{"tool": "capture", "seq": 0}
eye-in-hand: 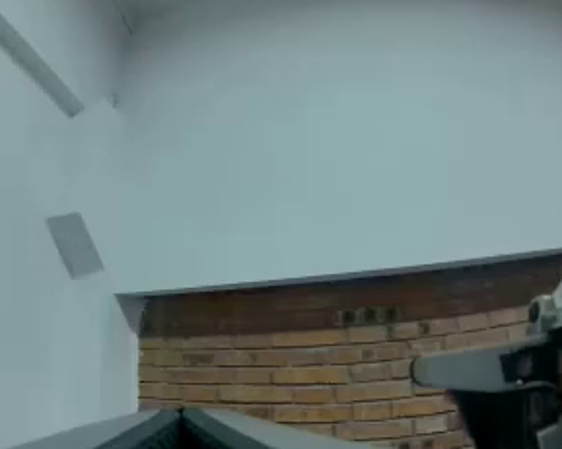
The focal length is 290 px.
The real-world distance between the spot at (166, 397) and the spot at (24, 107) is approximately 110cm.
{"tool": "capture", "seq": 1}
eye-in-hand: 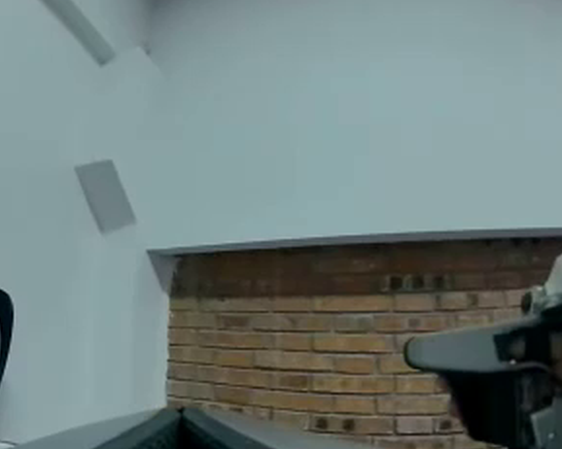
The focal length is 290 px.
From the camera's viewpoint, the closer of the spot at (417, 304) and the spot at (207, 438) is the spot at (207, 438).
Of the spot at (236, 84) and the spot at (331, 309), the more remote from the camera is the spot at (236, 84).
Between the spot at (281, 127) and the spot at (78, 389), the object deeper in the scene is the spot at (281, 127).
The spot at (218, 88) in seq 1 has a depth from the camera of 103cm.
